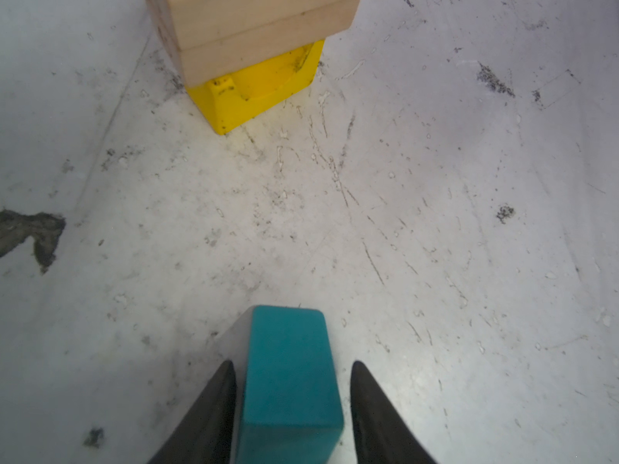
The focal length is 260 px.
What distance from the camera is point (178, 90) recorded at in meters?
0.12

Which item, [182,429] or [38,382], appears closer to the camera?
[182,429]

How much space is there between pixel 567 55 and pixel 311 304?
24.8 centimetres

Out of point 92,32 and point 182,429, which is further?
point 92,32

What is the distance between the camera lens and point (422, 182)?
140 millimetres

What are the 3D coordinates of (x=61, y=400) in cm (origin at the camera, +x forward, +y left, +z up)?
(8.5, 8.4, -5.4)

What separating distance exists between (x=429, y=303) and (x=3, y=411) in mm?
163

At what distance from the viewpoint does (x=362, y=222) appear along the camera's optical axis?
126mm

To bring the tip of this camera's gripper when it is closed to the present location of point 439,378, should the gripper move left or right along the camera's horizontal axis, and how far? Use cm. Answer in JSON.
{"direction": "right", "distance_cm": 6.2}

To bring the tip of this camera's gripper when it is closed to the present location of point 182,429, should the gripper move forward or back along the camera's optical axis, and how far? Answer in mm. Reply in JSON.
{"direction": "back", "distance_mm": 31}

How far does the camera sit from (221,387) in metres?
0.08

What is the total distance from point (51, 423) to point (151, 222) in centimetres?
7.0

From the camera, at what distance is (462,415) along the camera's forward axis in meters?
0.12

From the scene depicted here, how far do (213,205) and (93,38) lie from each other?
0.316ft

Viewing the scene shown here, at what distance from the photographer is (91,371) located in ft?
0.29

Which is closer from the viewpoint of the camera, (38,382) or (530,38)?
(38,382)

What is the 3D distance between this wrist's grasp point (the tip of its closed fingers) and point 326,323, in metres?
0.03

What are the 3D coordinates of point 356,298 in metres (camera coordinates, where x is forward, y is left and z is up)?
(0.117, -0.020, -0.027)

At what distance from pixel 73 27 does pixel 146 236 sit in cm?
10.3

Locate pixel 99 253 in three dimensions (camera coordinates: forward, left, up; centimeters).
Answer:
(9.7, 8.2, -0.8)

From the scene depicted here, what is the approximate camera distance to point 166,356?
9.5 centimetres

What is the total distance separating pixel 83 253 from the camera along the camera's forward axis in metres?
0.10

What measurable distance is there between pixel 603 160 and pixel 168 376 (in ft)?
0.88

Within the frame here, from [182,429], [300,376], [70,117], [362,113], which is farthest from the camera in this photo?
[362,113]

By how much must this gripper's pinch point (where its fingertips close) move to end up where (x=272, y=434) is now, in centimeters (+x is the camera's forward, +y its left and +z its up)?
(-2.1, 0.5, -0.4)

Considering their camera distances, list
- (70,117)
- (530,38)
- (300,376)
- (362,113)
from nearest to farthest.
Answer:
(300,376)
(70,117)
(362,113)
(530,38)

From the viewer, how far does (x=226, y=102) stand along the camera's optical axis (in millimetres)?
103
